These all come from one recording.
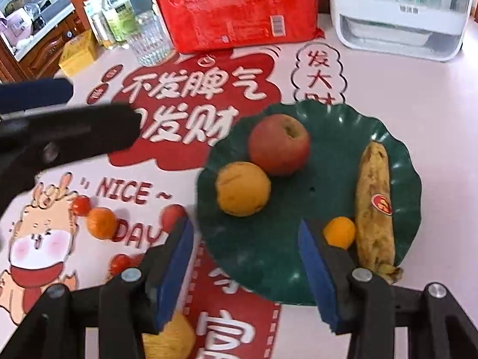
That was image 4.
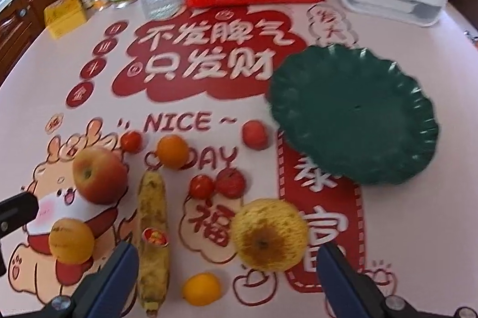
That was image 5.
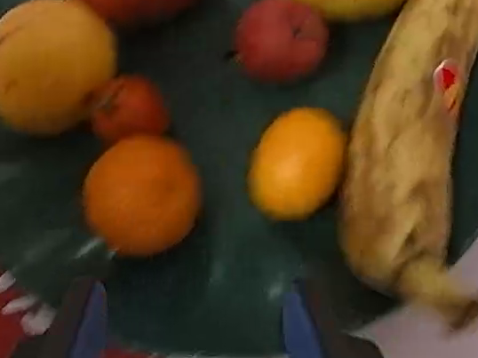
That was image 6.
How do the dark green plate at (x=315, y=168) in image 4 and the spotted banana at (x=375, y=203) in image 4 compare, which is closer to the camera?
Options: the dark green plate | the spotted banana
the spotted banana
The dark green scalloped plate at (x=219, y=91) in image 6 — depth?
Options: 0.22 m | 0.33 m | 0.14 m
0.22 m
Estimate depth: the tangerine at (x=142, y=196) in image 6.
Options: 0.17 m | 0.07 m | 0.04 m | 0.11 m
0.17 m
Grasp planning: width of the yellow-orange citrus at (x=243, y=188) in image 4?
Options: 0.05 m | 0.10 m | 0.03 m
0.05 m
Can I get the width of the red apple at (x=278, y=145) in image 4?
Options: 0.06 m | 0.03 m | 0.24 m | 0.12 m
0.06 m
